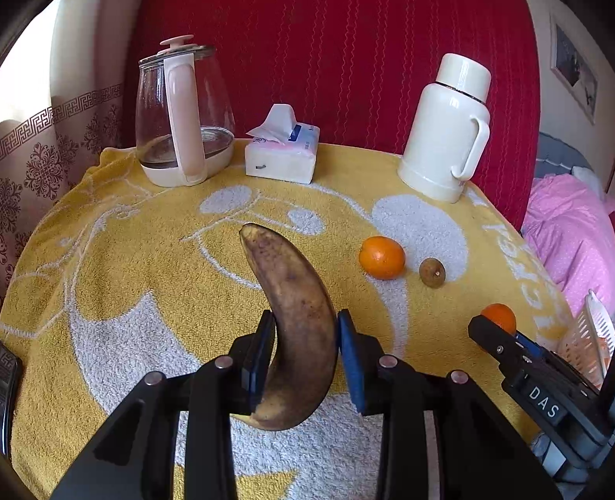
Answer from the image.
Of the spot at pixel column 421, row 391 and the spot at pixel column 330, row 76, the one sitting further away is the spot at pixel column 330, row 76.
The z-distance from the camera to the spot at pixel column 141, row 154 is ten inches.
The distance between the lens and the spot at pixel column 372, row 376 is three inches.
